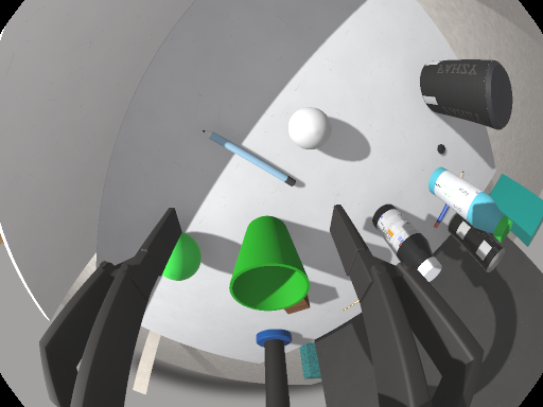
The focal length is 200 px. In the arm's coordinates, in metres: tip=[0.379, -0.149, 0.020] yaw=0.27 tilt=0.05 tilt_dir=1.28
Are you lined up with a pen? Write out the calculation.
Pen: pixel (250, 157)
Spot straight below the gripper: (256, 164)
Offset right in the picture ~ -0.005 m
Offset up in the picture ~ 0.011 m
Picture right, in the arm's axes = (cos(yaw), sin(yaw)) = (cos(0.27), sin(0.27)) = (0.964, 0.267)
Picture up, in the arm's axes = (-sin(yaw), cos(yaw)) = (-0.267, 0.964)
Move = offset right * picture right + offset up * picture up = -0.005 * (0.964, 0.267) + 0.011 * (-0.267, 0.964) = (-0.008, 0.009) m
Target = tip + move = (0.379, -0.149) + (-0.008, 0.009) = (0.371, -0.140) m
Distance to move = sqrt((-0.008)**2 + 0.009**2) = 0.012 m
Lined up (within 0.02 m)? 0.012 < 0.02, so yes
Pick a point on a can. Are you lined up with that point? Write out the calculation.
Can: pixel (457, 99)
Spot straight below the gripper: (256, 164)
Offset right in the picture ~ 0.210 m
Offset up in the picture ~ 0.103 m
Picture right, in the arm's axes = (cos(yaw), sin(yaw)) = (cos(0.27), sin(0.27)) = (0.964, 0.267)
Picture up, in the arm's axes = (-sin(yaw), cos(yaw)) = (-0.267, 0.964)
Move = offset right * picture right + offset up * picture up = 0.210 * (0.964, 0.267) + 0.103 * (-0.267, 0.964) = (0.175, 0.155) m
Target = tip + move = (0.379, -0.149) + (0.175, 0.155) = (0.554, 0.006) m
Distance to move = sqrt(0.175**2 + 0.155**2) = 0.234 m
Lined up (within 0.02 m)? 0.234 >= 0.02, so no
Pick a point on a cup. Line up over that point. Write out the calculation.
Cup: pixel (268, 280)
Spot straight below the gripper: (256, 164)
Offset right in the picture ~ 0.009 m
Offset up in the picture ~ -0.127 m
Picture right, in the arm's axes = (cos(yaw), sin(yaw)) = (cos(0.27), sin(0.27)) = (0.964, 0.267)
Picture up, in the arm's axes = (-sin(yaw), cos(yaw)) = (-0.267, 0.964)
Move = offset right * picture right + offset up * picture up = 0.009 * (0.964, 0.267) + (-0.127) * (-0.267, 0.964) = (0.043, -0.120) m
Target = tip + move = (0.379, -0.149) + (0.043, -0.120) = (0.422, -0.269) m
Distance to move = sqrt(0.043**2 + (-0.120)**2) = 0.127 m
Lined up before moving (within 0.02 m)? 0.127 >= 0.02, so no
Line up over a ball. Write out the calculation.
Ball: pixel (310, 128)
Spot straight below the gripper: (256, 164)
Offset right in the picture ~ 0.049 m
Offset up in the picture ~ 0.046 m
Picture right, in the arm's axes = (cos(yaw), sin(yaw)) = (cos(0.27), sin(0.27)) = (0.964, 0.267)
Picture up, in the arm's axes = (-sin(yaw), cos(yaw)) = (-0.267, 0.964)
Move = offset right * picture right + offset up * picture up = 0.049 * (0.964, 0.267) + 0.046 * (-0.267, 0.964) = (0.035, 0.057) m
Target = tip + move = (0.379, -0.149) + (0.035, 0.057) = (0.414, -0.092) m
Distance to move = sqrt(0.035**2 + 0.057**2) = 0.067 m
Lined up before moving (within 0.02 m)? 0.067 >= 0.02, so no
